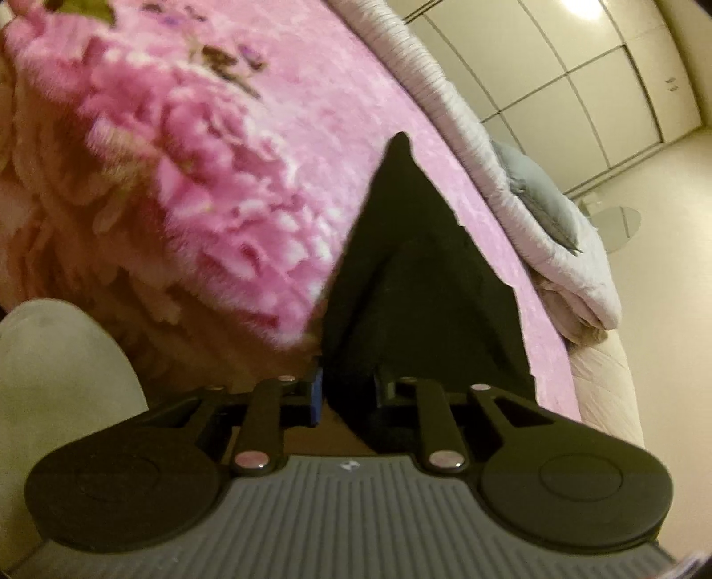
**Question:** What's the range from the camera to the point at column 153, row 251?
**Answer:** About 14.2 centimetres.

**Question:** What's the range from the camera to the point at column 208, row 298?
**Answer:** About 15.4 centimetres.

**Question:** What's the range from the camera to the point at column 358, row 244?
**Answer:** About 24.2 centimetres.

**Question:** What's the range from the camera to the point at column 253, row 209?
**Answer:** About 17.4 centimetres.

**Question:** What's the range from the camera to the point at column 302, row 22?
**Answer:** About 43.2 centimetres.

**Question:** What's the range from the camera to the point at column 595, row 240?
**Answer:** About 123.4 centimetres.

